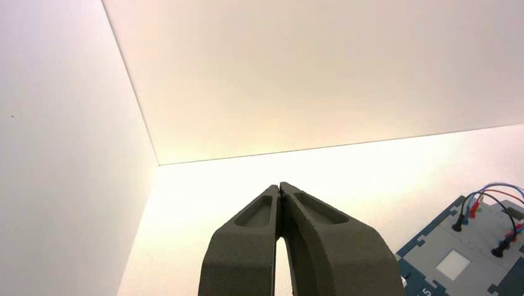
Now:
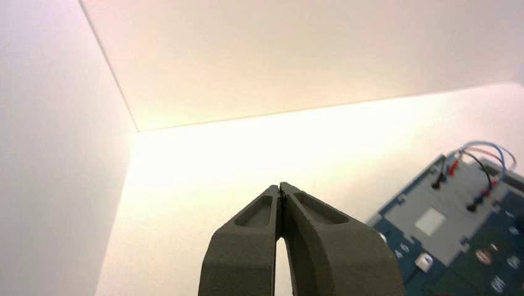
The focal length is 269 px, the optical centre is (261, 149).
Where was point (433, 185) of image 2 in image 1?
[454, 227]
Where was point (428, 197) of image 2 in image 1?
[449, 239]
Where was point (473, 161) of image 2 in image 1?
[494, 203]
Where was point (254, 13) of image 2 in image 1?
[275, 57]
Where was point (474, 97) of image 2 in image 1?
[493, 138]
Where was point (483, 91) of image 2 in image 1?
[502, 133]
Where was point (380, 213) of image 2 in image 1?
[399, 253]
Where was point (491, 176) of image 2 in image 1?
[515, 219]
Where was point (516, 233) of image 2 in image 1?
out of view
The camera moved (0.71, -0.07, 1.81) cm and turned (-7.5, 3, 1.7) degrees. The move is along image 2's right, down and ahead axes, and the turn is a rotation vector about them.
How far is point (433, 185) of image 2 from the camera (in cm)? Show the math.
Match in image 1: (454, 227)
Lens distortion: small
With the camera's turn undone = (454, 227) rotated by (7.5, -3, -1.7) degrees = (430, 183)
Parallax in x = 430 − 433 = -3 px, too small to triangulate
Estimated depth ≈ 44.8 cm
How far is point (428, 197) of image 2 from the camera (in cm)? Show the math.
Match in image 1: (449, 239)
Lens distortion: small
With the camera's turn undone = (449, 239) rotated by (7.5, -3, -1.7) degrees = (425, 194)
Parallax in x = 425 − 428 = -3 px, too small to triangulate
Estimated depth ≈ 43.6 cm
